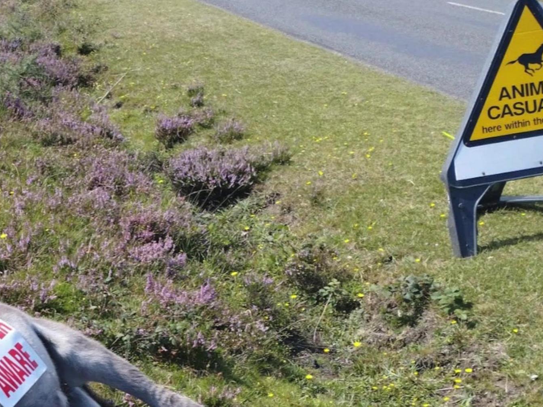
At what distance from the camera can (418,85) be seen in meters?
10.8

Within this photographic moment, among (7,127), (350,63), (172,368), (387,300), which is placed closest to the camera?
(172,368)

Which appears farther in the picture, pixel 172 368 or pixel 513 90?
pixel 513 90

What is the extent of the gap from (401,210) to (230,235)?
5.26 feet

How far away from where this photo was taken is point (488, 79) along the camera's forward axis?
593 centimetres

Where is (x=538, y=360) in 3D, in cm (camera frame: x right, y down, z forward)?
(172, 101, 496)

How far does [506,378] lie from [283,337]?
1.67 metres

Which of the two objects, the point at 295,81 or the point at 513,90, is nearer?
the point at 513,90

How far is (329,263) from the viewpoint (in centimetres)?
639

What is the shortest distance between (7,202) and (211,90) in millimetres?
4398

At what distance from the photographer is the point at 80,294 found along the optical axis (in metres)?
5.47

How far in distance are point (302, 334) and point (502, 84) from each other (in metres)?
2.48

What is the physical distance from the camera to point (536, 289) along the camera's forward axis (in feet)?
18.3

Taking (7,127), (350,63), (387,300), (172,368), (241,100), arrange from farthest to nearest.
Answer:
(350,63) → (241,100) → (7,127) → (387,300) → (172,368)

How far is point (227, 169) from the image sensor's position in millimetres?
7943

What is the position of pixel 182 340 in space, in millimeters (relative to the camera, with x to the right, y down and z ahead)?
(-590, 912, 5110)

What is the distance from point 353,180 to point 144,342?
3401mm

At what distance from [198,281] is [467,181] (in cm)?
225

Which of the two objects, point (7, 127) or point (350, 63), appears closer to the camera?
point (7, 127)

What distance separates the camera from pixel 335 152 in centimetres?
843

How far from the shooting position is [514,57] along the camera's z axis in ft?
19.5

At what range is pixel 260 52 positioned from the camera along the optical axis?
487 inches

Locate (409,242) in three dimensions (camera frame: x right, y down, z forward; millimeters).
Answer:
(1184, 332, 6574)
